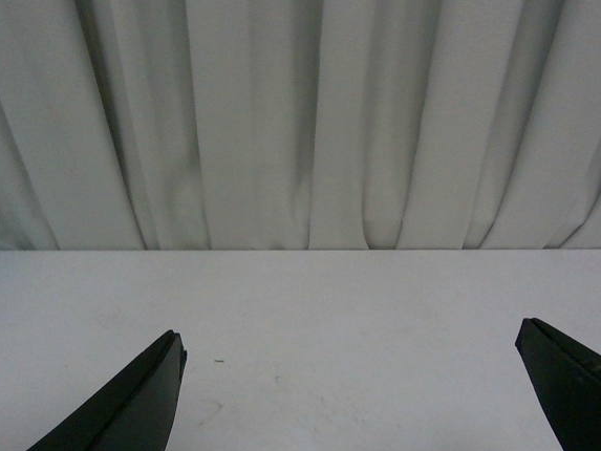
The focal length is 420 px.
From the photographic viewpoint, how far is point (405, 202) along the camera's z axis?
0.57 meters

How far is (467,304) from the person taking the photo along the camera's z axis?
1.673ft

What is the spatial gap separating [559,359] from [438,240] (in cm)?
53.6

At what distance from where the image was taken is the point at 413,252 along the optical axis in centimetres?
61.5

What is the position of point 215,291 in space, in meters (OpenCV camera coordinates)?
(-0.110, 0.085, 0.538)

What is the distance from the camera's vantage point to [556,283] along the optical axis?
1.784 ft

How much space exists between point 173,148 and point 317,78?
0.20m

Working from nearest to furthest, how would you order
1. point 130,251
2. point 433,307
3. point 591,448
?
1. point 591,448
2. point 433,307
3. point 130,251

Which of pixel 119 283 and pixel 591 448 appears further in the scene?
pixel 119 283

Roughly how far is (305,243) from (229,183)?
0.14 meters

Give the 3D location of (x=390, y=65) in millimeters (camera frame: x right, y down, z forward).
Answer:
(101, -179, 473)

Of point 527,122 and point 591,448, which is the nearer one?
point 591,448

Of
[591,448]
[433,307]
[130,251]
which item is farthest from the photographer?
[130,251]

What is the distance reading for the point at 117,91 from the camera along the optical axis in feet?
1.63

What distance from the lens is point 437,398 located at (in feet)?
1.27

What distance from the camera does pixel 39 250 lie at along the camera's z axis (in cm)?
63.5

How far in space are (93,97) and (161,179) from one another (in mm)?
124

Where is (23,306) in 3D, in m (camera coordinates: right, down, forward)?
(-0.348, 0.102, 0.516)

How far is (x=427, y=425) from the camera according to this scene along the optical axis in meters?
0.36

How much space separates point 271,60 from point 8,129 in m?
0.35

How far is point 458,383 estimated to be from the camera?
403mm

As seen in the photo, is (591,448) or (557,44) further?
(557,44)

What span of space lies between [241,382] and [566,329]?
0.37 meters
